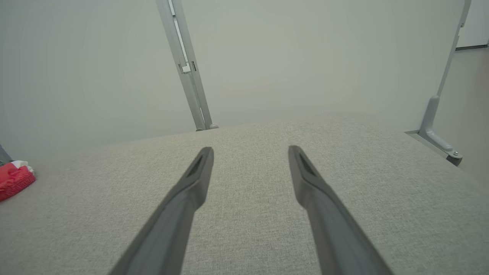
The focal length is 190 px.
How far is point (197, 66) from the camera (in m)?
0.70
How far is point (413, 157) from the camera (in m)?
0.30
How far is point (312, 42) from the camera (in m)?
0.66
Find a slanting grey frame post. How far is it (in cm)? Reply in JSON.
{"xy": [170, 10], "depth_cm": 60.7}
